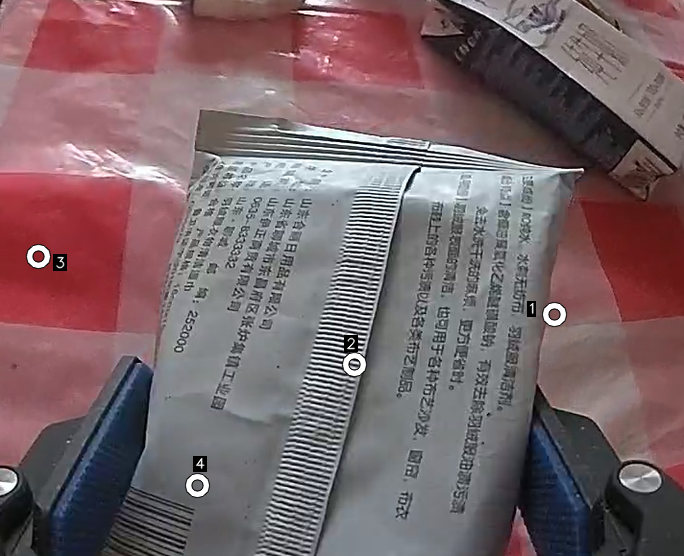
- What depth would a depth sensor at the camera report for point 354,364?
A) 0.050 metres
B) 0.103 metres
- B) 0.103 metres
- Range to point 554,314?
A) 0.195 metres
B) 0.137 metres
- A) 0.195 metres
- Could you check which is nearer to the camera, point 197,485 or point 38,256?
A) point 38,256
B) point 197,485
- B) point 197,485
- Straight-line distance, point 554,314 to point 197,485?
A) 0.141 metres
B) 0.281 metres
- A) 0.141 metres
